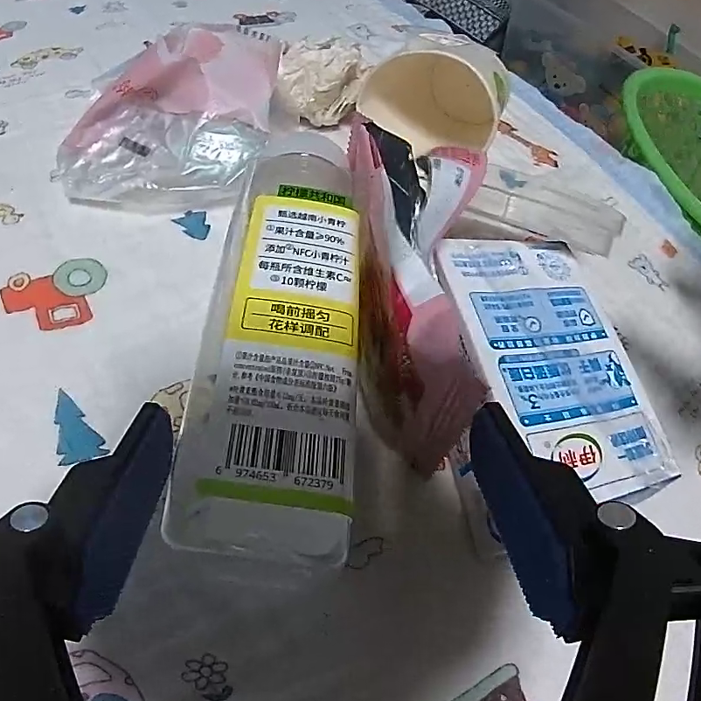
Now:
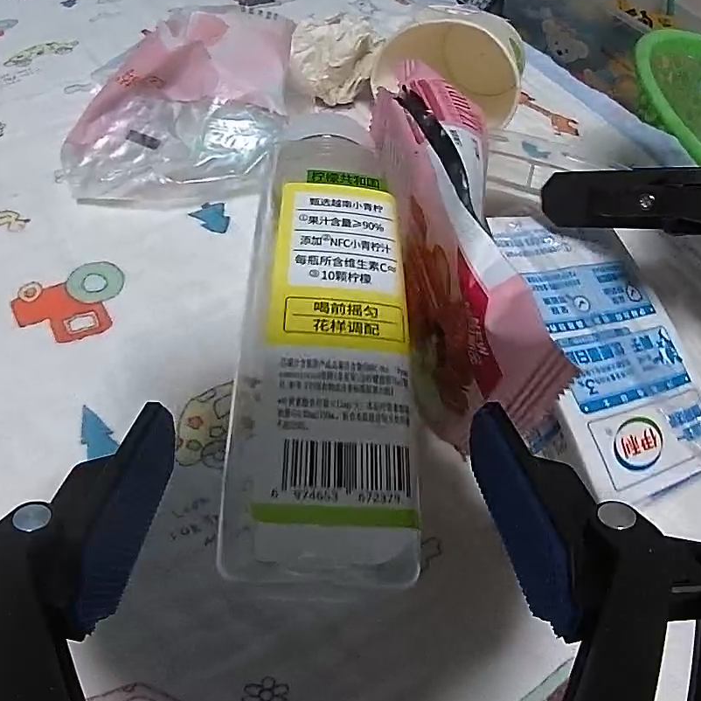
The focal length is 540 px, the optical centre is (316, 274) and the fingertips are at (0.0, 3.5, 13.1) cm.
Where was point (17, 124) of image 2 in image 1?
[19, 123]
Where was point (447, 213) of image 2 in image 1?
[387, 235]
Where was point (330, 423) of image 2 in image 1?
[275, 412]
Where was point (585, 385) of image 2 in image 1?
[527, 399]
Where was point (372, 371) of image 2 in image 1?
[319, 369]
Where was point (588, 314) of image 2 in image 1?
[538, 334]
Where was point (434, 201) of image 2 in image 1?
[380, 223]
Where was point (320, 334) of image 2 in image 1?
[274, 333]
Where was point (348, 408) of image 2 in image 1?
[292, 400]
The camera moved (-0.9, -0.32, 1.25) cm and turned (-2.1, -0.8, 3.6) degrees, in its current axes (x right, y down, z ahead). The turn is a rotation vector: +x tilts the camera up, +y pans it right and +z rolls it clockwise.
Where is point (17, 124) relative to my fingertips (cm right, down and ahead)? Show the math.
In image 1: (19, 123)
Lens distortion: too large to triangulate
Depth ~ 25.0 cm
Right of the camera ~ -16.1 cm
Down from the camera ~ -8.0 cm
From the fingertips = (right, down, depth) - fingertips = (-16.1, -8.0, 25.0) - (0.0, 3.5, 13.1) = (-16.1, -11.5, 11.9) cm
Would the fingertips close on that exact spot? no
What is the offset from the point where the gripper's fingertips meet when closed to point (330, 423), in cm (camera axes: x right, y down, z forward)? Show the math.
In image 1: (275, 412)
Lens distortion: small
With the camera's turn undone = (275, 412) rotated by (2.1, 0.8, -3.6) degrees = (291, 393)
Parallax in x = 291 - 330 = -39 px
Pixels from centre = 291 - 316 = -25 px
Depth = (focal length * move right - pixels from centre * move ahead) / parallax = (540 * (-0.9) - (-25) * 1.25) / (-39) = (-486 - (-31.25)) / (-39) = -454.75 / (-39) = 11.7 cm
Right of the camera = (x - centre x) * depth / focal length = (330 - 316) * 11.7 / 540 = 0.3 cm
Down from the camera = (y - centre y) * depth / focal length = (423 - 274) * 11.7 / 540 = 3.2 cm
From the fingertips = (right, down, depth) - fingertips = (0.3, 3.2, 11.7) - (0.0, 3.5, 13.1) = (0.3, -0.3, -1.4) cm
Would the fingertips close on that exact spot? yes
